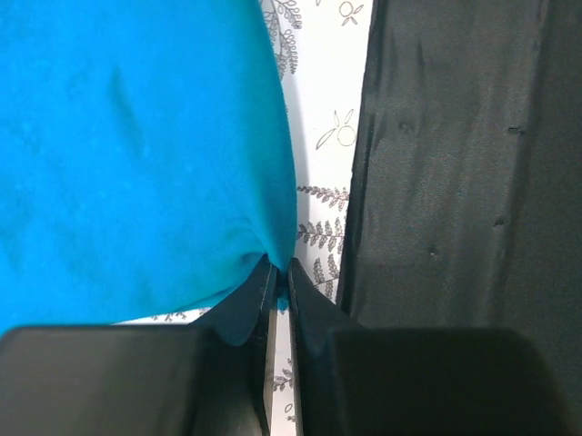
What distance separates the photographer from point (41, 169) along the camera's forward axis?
0.167m

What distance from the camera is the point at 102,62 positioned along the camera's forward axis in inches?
6.14

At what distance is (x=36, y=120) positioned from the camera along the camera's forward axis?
164 millimetres

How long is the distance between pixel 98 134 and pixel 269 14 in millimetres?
93

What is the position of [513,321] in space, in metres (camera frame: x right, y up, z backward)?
(0.101, -0.044, -0.155)

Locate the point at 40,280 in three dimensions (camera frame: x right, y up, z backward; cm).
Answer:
(-11.9, -2.9, -17.2)

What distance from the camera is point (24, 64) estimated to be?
6.27 inches

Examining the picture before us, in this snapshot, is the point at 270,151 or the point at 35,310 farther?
the point at 35,310

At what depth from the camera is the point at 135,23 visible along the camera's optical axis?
15.1cm

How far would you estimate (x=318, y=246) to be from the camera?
159 millimetres

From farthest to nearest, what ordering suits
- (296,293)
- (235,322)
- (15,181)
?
(15,181) > (296,293) > (235,322)

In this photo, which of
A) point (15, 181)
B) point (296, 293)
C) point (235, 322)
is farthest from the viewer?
point (15, 181)

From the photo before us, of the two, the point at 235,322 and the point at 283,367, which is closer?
the point at 235,322

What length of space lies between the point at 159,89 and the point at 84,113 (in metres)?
0.038

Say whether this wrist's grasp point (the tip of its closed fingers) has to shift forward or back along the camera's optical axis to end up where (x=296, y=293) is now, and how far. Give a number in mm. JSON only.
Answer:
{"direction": "back", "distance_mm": 48}

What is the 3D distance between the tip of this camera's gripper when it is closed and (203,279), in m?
0.038

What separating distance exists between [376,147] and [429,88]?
32 mm

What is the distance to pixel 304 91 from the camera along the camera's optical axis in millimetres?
152

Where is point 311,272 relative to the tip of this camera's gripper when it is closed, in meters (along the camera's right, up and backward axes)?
(0.014, -0.005, -0.012)

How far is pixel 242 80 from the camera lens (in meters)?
0.148

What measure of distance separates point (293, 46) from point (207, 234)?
0.089 metres

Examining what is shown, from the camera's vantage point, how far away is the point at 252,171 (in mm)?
148

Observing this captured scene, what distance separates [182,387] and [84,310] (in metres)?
0.161

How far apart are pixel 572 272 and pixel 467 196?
0.055 meters

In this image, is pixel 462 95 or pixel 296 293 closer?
pixel 296 293

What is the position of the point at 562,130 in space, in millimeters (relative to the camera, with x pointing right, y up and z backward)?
(114, 37, -144)

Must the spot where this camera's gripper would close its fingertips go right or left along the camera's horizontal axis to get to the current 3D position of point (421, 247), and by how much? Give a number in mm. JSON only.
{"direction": "right", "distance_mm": 62}
